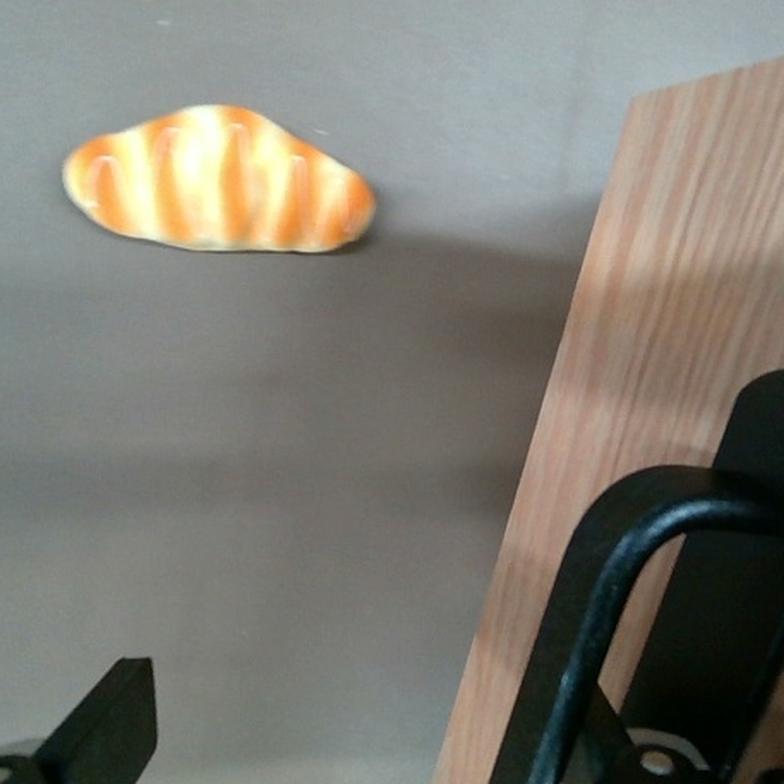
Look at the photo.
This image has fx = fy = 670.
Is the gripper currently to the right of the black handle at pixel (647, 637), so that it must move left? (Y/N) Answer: N
